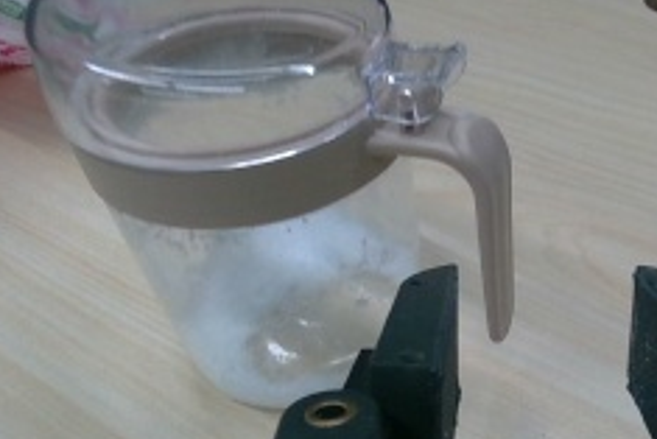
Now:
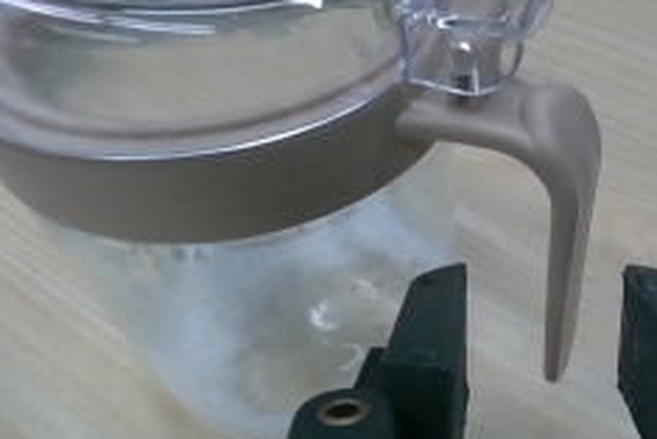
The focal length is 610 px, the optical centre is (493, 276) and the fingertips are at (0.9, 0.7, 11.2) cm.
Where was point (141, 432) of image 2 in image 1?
[177, 404]
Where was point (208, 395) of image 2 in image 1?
[232, 364]
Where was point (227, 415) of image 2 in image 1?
[247, 382]
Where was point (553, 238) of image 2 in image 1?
[478, 227]
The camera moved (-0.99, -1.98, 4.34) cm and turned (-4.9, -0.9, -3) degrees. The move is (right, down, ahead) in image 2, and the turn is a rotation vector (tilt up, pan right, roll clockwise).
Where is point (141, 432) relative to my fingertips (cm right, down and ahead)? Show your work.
Match in image 1: (177, 404)
Lens distortion: small
Corrected for the turn = (177, 404) rotated by (4.9, 0.9, 3) degrees = (188, 334)
Disparity in y = 334 - 432 = -98 px
Pixels from centre = 334 - 276 = 58 px
Depth = (focal length × move down - pixels from centre × move ahead) / disparity = (610 × (-1.98) - 58 × 4.34) / (-98) = (-1207.8 - 251.72) / (-98) = -1459.52 / (-98) = 14.9 cm
Right of the camera = (x - centre x) × depth / focal length = (141 - 493) × 14.9 / 610 = -8.6 cm
Down from the camera = (y - centre y) × depth / focal length = (432 - 276) × 14.9 / 610 = 3.8 cm
From the fingertips = (right, down, depth) - fingertips = (-8.6, 3.8, 14.9) - (0.9, 0.7, 11.2) = (-9.5, 3.1, 3.7) cm
Between the fingers? no
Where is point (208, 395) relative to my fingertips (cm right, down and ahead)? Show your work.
Match in image 1: (232, 364)
Lens distortion: small
Corrected for the turn = (232, 364) rotated by (4.9, 0.9, 3) degrees = (242, 298)
Disparity in y = 298 - 395 = -97 px
Pixels from centre = 298 - 276 = 22 px
Depth = (focal length × move down - pixels from centre × move ahead) / disparity = (610 × (-1.98) - 22 × 4.34) / (-97) = (-1207.8 - 95.48) / (-97) = -1303.28 / (-97) = 13.4 cm
Right of the camera = (x - centre x) × depth / focal length = (208 - 493) × 13.4 / 610 = -6.3 cm
Down from the camera = (y - centre y) × depth / focal length = (395 - 276) × 13.4 / 610 = 2.6 cm
From the fingertips = (right, down, depth) - fingertips = (-6.3, 2.6, 13.4) - (0.9, 0.7, 11.2) = (-7.2, 1.9, 2.2) cm
Between the fingers? no
